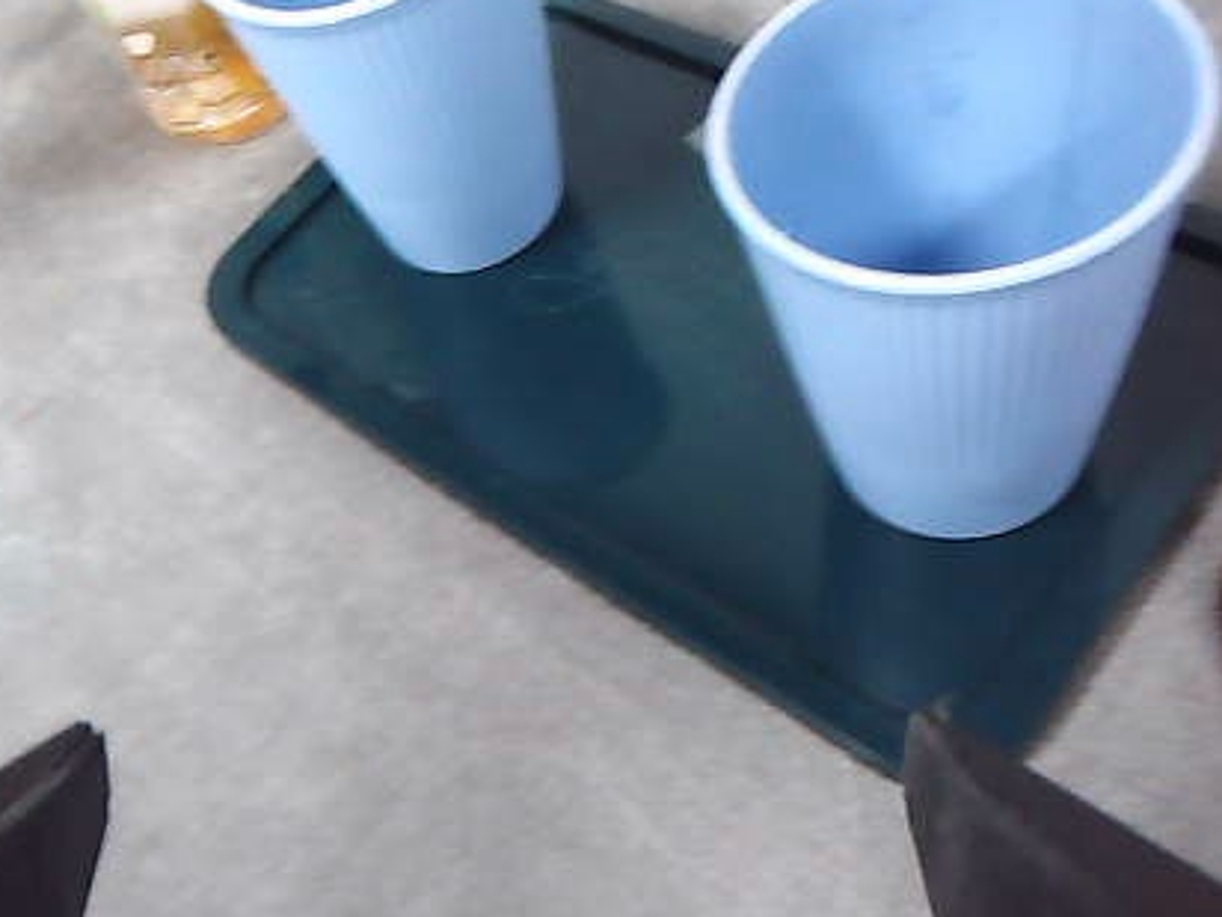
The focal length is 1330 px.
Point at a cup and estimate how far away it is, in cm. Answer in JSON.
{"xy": [962, 140], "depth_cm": 28.5}
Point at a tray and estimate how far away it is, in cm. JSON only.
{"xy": [591, 387], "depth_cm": 35.5}
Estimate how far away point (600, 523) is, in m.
0.332
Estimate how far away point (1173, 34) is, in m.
0.232
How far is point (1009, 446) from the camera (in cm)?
26.4
